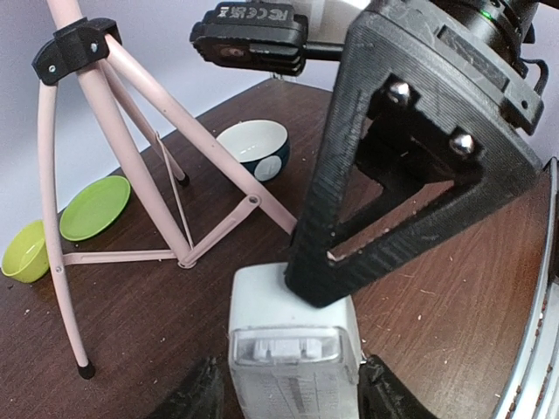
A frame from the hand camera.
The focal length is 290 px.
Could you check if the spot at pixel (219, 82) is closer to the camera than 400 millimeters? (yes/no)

no

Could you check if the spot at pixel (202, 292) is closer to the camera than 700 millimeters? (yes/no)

yes

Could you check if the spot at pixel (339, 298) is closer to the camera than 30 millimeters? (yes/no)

no

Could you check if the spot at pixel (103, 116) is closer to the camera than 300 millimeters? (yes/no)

yes

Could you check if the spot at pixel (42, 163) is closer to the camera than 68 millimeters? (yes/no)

no

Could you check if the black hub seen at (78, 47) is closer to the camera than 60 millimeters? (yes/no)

no

